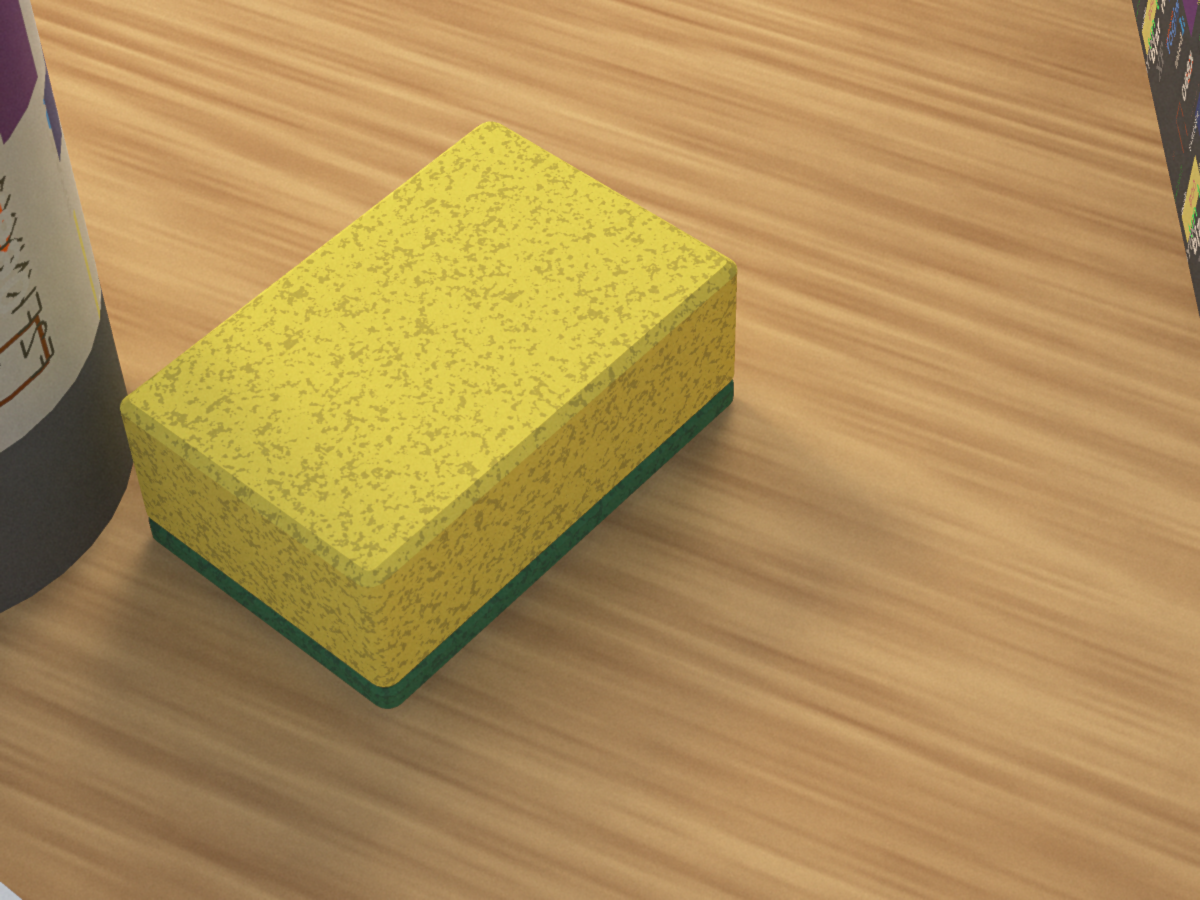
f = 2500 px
Less than 20 cm from the camera: is that where the sponge located at [435, 407] is? Answer in JSON.

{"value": false}

Find the distance between the surface at [655, 202] and the camera. Use centimeters. Roughly is fine. Answer in JSON.

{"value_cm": 54}

How far off is the surface at [338, 498] from whoever took this picture (centimeters)? Roughly is fine. Answer in JSON.

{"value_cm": 44}

how far away is the surface at [59, 431] from the camera in this shot
Use centimeters. Roughly is fine. Answer in JSON.

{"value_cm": 46}

